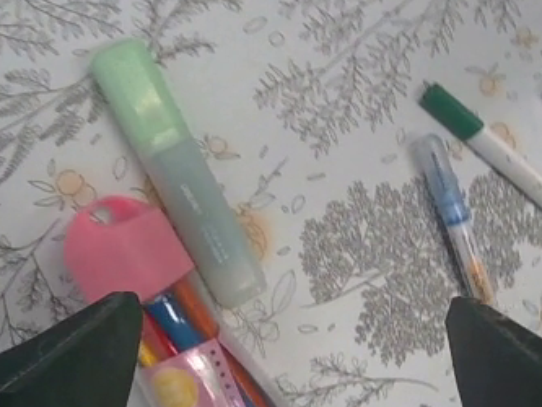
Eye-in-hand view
Operator: Reading the photo as a north-up map, which of the pink cap near x=127, y=249 or the pale green highlighter near x=178, y=170 would you reach first when walking in from its southern edge?
Robot: The pink cap
Operator: Would panning the wrist camera slightly left bring the pale green highlighter near x=178, y=170 nearer the image centre?
Robot: Yes
